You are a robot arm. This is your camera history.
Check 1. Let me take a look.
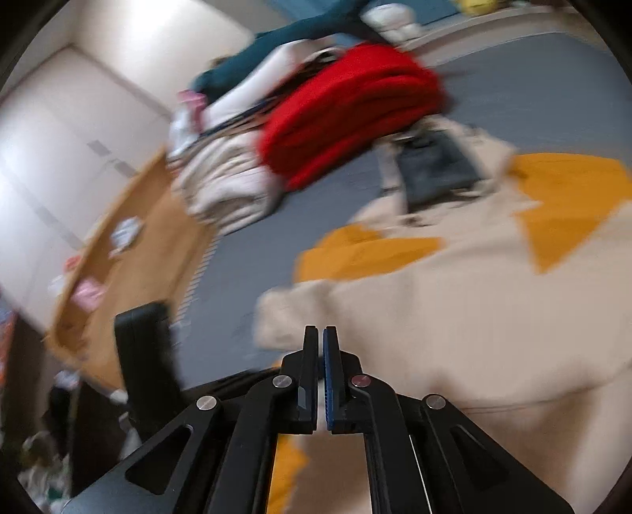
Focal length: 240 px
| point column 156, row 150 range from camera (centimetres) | 108.0 |
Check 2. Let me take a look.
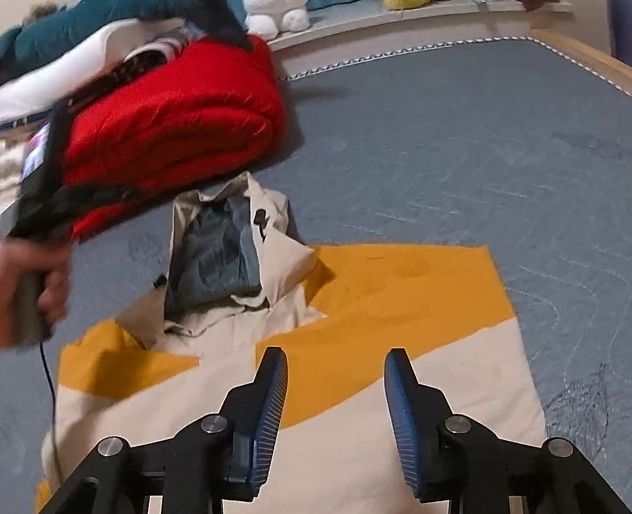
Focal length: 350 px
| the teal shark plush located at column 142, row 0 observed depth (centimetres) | 55.8 |
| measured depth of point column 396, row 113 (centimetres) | 65.4 |
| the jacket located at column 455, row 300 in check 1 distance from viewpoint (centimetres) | 21.2 |
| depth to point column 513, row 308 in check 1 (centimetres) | 16.7 |
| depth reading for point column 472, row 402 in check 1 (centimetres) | 14.9 |
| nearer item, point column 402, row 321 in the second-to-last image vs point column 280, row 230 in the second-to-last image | point column 402, row 321 in the second-to-last image |
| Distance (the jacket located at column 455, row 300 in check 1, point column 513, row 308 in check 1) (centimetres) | 6.3 |
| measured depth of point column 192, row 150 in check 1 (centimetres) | 80.4 |
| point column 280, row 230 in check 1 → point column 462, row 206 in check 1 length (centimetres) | 53.3 |
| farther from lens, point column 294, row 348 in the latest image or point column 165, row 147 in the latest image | point column 165, row 147 in the latest image |
